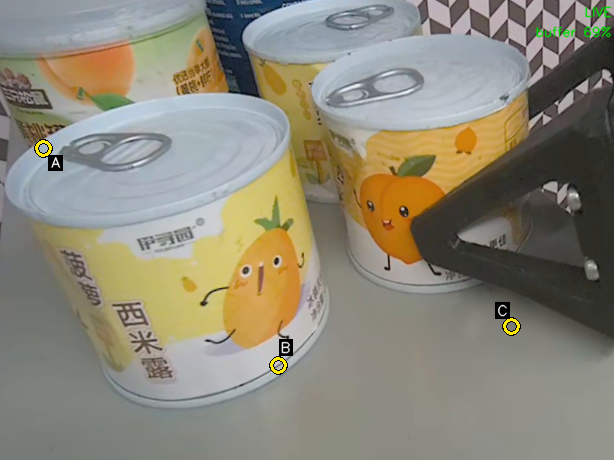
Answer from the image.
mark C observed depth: 8 inches
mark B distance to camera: 8 inches
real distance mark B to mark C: 3 inches
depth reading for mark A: 8 inches
